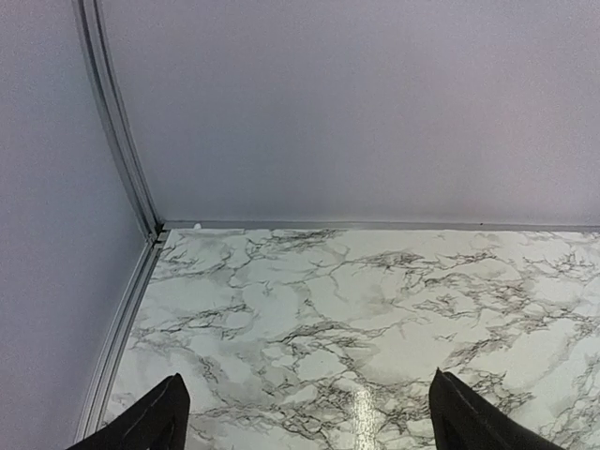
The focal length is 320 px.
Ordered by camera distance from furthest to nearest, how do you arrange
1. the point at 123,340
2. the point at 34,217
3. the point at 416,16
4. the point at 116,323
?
the point at 116,323, the point at 123,340, the point at 416,16, the point at 34,217

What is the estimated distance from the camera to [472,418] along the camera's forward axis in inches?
2.49

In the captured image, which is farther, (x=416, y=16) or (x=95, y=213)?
(x=95, y=213)

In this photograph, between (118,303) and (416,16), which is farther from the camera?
(118,303)

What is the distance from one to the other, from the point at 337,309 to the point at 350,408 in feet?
0.454

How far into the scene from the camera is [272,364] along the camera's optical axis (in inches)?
14.26

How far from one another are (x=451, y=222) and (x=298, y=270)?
304 mm

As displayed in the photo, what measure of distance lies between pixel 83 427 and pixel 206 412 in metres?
0.176

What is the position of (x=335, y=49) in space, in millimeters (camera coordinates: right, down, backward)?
(39, -240, -370)

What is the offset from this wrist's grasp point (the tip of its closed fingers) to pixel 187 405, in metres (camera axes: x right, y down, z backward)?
(-0.042, 0.008, -0.001)

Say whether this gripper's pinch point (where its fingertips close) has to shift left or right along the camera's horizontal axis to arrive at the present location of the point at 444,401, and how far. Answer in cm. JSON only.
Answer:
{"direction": "right", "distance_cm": 4.1}

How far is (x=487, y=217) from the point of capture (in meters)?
0.551

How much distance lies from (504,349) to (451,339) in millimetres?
84

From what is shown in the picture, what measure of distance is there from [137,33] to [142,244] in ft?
1.227

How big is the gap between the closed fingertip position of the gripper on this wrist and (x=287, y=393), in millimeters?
277

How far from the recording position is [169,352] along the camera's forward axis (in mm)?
368

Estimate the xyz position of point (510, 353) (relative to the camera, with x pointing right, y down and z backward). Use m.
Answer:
(0.280, 0.168, -0.350)

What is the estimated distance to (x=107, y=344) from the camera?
38.5 cm

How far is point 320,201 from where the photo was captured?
53.9cm

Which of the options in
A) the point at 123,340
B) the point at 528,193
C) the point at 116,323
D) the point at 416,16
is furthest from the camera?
the point at 528,193

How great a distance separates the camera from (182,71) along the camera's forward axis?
1.272ft

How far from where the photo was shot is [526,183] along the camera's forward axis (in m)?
0.492

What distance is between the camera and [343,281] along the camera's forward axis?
45.6cm

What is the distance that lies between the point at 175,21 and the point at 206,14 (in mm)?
45

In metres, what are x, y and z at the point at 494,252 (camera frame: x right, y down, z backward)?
(0.333, 0.037, -0.491)

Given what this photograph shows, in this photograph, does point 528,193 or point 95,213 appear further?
point 528,193

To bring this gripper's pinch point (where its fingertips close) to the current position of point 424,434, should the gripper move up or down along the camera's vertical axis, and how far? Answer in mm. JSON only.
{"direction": "down", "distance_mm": 174}
